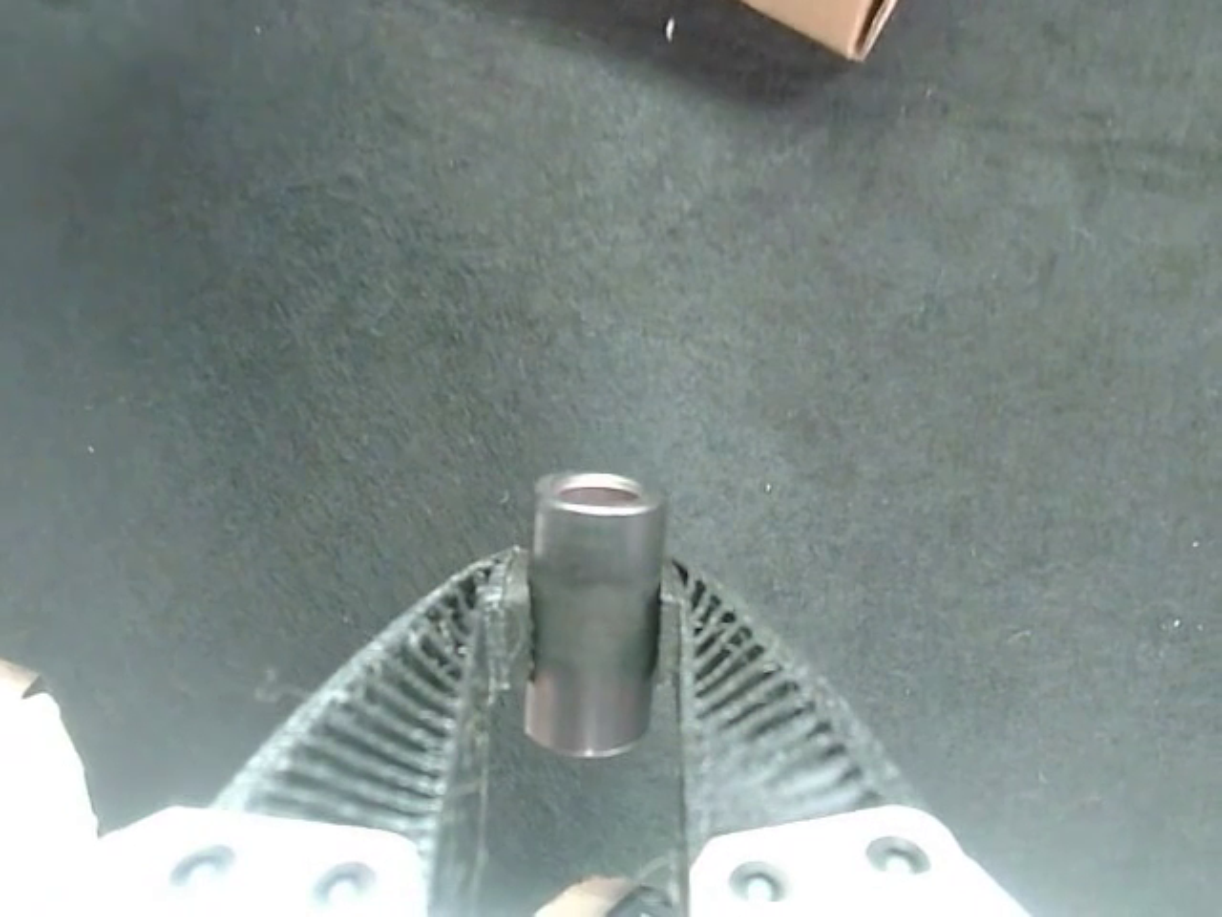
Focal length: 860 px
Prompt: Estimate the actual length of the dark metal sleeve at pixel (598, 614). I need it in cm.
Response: 4.1

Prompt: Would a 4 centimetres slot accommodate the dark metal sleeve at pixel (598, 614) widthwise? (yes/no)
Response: Yes.

